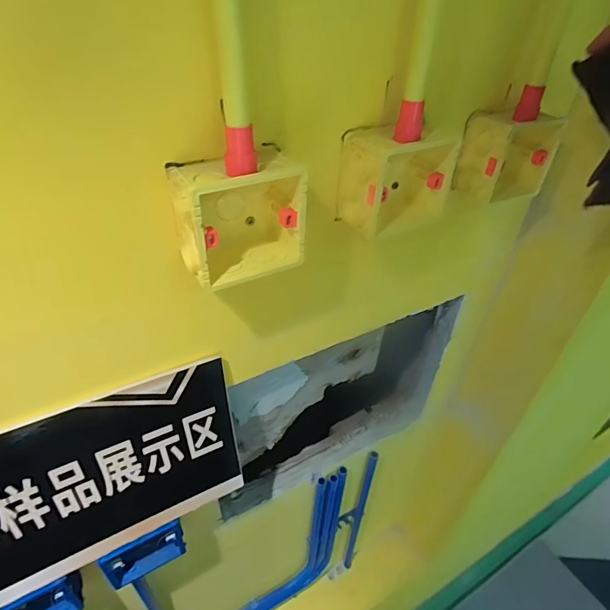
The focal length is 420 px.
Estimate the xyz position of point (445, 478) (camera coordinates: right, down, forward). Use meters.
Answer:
(0.357, 0.439, 1.061)

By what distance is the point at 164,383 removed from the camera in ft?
1.318

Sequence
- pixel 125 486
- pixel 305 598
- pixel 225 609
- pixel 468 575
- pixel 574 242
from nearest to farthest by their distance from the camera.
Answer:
pixel 125 486 → pixel 574 242 → pixel 225 609 → pixel 305 598 → pixel 468 575

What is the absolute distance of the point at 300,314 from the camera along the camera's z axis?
1.489 feet

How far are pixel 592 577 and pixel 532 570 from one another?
22.1cm

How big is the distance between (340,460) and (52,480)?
0.473 metres

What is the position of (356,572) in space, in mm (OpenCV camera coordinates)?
(128, 663, 1039)

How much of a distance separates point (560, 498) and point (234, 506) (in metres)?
1.472

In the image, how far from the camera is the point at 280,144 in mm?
329

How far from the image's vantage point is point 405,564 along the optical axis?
1050mm

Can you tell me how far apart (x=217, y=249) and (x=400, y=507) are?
3.218ft

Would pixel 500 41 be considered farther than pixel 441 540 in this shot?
No

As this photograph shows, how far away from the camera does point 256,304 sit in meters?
0.425

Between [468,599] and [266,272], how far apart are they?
5.240 feet

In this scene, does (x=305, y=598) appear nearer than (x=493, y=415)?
No

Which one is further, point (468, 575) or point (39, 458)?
point (468, 575)

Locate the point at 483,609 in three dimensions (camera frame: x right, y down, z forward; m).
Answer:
(0.595, 1.016, 1.400)

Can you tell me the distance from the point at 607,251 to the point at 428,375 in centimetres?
33.2

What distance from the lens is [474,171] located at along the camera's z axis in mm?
442

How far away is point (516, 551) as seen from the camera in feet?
4.953

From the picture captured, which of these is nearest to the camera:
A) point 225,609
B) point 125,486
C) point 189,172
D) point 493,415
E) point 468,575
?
point 189,172

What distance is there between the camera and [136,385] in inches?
15.30

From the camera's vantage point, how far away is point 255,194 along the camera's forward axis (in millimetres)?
343
